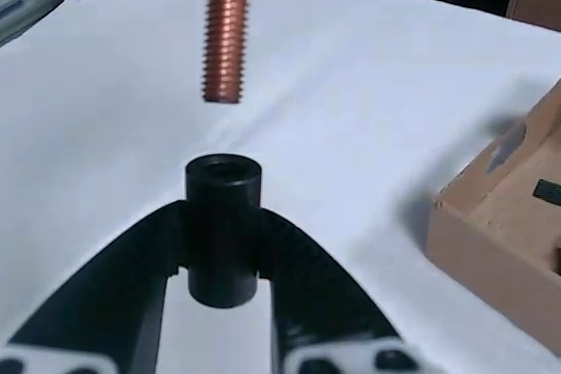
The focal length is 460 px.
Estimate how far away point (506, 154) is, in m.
0.34
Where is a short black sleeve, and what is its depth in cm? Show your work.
Location: (223, 230)
Endpoints: (222, 153), (222, 308)
Span in pixels = 308 - 153 = 155 px
True span ≈ 4.6 cm
Distance = focal length * true span / span in pixels = 460 * 4.6 / 155 = 13.7 cm
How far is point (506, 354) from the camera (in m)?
0.28
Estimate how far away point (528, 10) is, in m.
1.38
